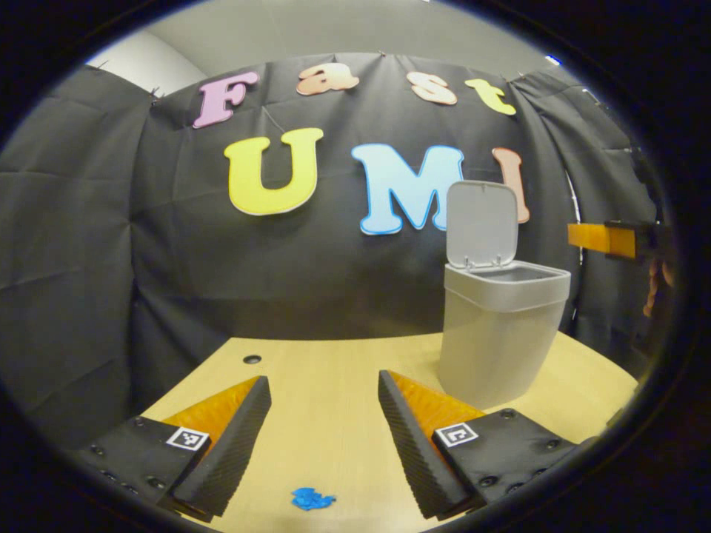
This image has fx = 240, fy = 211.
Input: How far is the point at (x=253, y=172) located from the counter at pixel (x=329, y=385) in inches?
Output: about 30.7 in
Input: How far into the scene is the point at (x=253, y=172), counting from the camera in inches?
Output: about 27.7 in
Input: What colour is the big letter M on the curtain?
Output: Light blue
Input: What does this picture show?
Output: A two-jawed gripper is held over a light wooden table with a crumpled blue scrap and an open-lidded bin on it, in front of a dark curtain with colourful letters.
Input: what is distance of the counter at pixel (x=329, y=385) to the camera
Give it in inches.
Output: about 19.8 in
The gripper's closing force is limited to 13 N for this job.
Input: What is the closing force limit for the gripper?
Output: The gripper's closing force is limited to 13 N.
